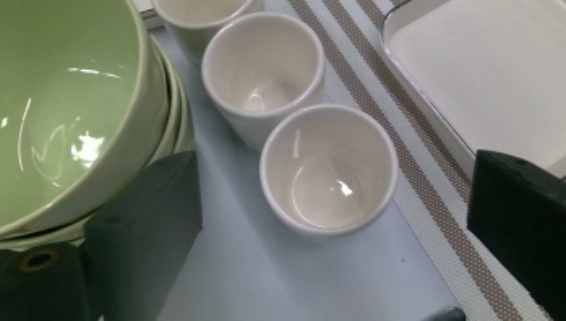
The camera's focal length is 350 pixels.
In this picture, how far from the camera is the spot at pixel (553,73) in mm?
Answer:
228 mm
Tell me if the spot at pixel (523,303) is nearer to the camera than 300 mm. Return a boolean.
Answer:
true
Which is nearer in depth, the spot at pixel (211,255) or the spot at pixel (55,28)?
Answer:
the spot at pixel (55,28)
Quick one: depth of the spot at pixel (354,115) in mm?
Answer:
166 mm
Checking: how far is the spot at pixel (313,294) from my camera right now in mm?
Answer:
208 mm
